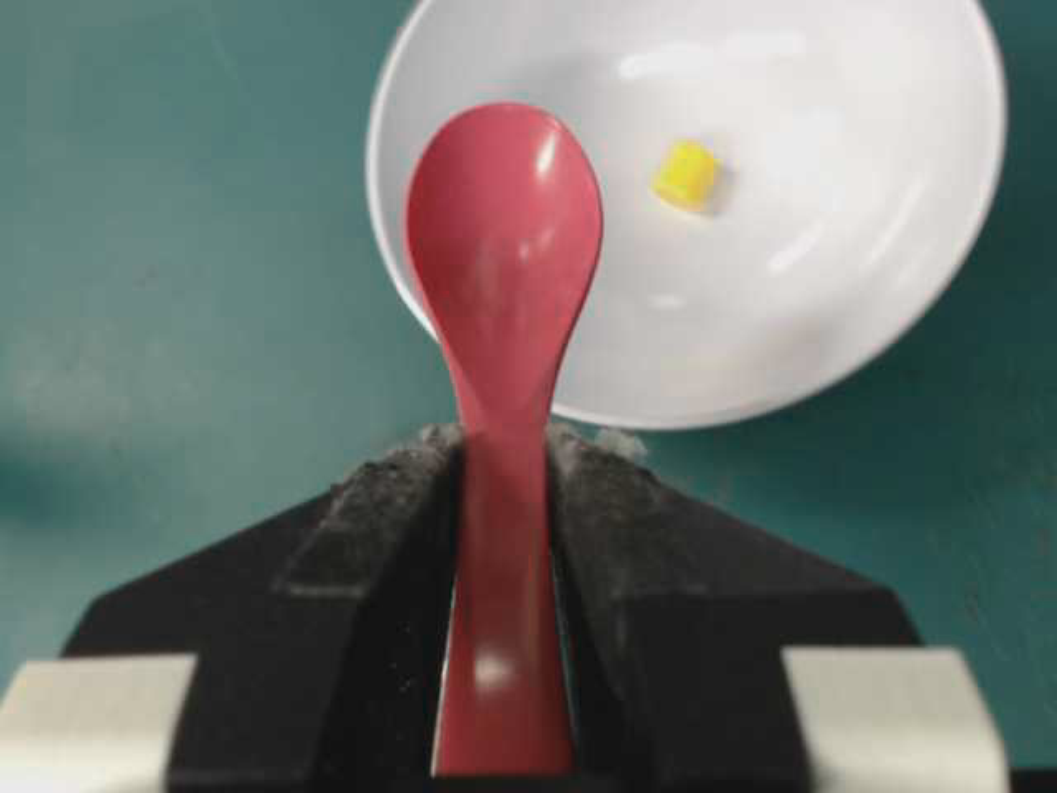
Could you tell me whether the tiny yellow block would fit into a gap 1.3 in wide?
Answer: Yes
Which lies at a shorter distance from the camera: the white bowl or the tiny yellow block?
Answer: The white bowl
